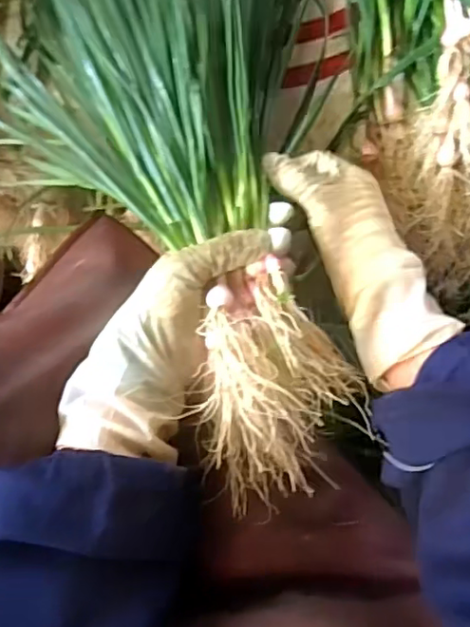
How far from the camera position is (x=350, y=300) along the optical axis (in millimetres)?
392

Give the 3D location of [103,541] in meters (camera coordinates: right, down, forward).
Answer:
(-0.068, 0.118, 0.301)

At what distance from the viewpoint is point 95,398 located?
0.348 m

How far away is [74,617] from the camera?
0.287m

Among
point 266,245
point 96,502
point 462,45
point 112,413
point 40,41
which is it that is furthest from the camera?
point 40,41

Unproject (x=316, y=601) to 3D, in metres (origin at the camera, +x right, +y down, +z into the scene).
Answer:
(0.055, 0.194, 0.393)

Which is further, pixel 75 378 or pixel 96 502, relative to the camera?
pixel 75 378

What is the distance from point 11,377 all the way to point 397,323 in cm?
23.3

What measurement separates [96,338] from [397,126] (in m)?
0.309

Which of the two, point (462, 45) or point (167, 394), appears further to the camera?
point (462, 45)

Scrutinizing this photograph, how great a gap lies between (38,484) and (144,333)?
106 mm

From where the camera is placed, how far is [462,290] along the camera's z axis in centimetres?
53.4

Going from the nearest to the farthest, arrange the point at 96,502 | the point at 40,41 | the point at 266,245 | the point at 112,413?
the point at 96,502, the point at 112,413, the point at 266,245, the point at 40,41

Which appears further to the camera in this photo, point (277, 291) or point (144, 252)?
point (144, 252)

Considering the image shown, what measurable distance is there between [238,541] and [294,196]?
232 millimetres

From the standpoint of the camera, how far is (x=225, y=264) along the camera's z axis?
37.2cm

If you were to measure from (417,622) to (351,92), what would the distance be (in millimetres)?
414

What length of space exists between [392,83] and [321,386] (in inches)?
10.66

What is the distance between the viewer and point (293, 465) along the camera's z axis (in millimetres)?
377

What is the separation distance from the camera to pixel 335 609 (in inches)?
15.25

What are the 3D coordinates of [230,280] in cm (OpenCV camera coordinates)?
(-0.3, -2.0, 38.8)

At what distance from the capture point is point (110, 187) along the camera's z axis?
42.2cm

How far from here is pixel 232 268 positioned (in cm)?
37.7
